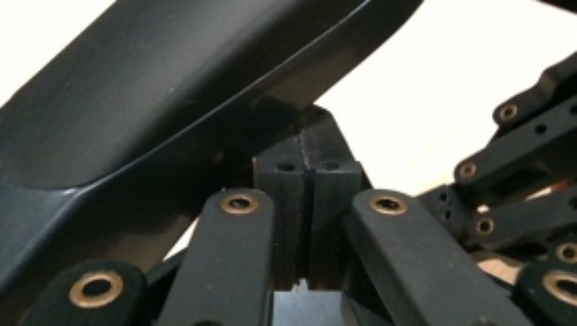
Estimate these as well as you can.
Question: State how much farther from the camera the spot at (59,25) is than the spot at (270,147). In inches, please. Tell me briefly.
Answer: Around 9.0 in deeper.

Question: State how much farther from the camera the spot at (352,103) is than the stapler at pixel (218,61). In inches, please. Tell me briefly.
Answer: Around 7.5 in deeper.

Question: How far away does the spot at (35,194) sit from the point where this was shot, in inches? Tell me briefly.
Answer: 3.0 in or so.

